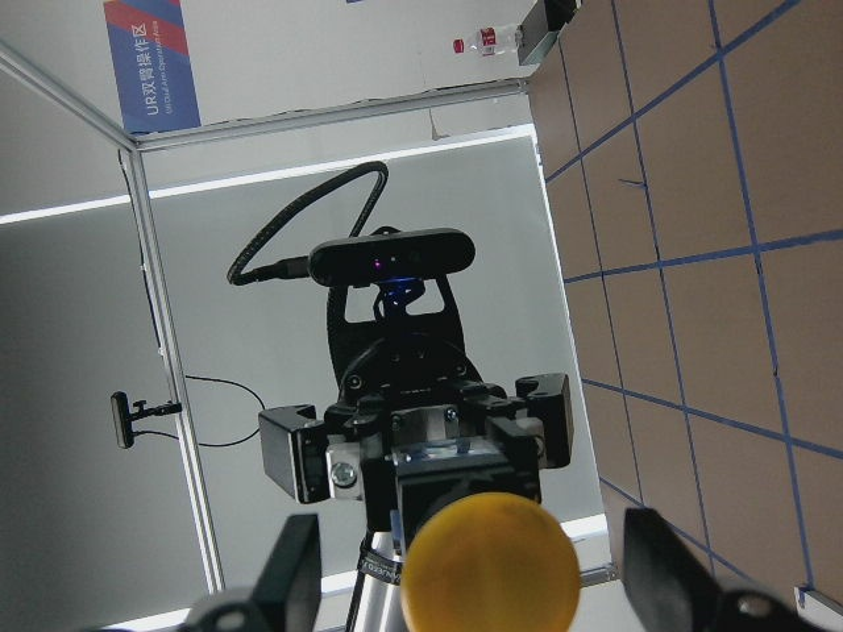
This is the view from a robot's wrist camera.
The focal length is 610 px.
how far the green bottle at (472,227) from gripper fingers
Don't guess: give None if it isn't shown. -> None
Measure how far the cap at (490,558) is from the gripper's fingertips. Don't guess: give None if it isn't shown. -> The fingertips are 18 millimetres from the cap at (490,558).
